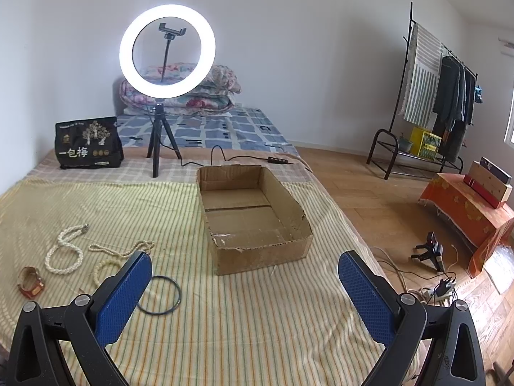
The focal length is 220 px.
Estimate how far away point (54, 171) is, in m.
0.515
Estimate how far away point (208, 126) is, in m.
1.106
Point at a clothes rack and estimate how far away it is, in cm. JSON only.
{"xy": [394, 152], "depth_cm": 153.0}
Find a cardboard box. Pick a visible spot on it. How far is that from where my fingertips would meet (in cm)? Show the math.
Where the fingertips would meet: pixel (246, 249), depth ~ 12.9 cm
Cardboard box: pixel (256, 227), depth ~ 43.6 cm
Forward = object depth - fingertip depth = 43.6 - 12.9 = 30.7 cm
Right of the fingertips ~ 2.2 cm
Down from the fingertips ~ 4.2 cm
Distance = sqrt(forward**2 + right**2 + down**2) = sqrt(30.7**2 + 2.2**2 + 4.2**2) = 31.1 cm
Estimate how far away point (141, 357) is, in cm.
19.1
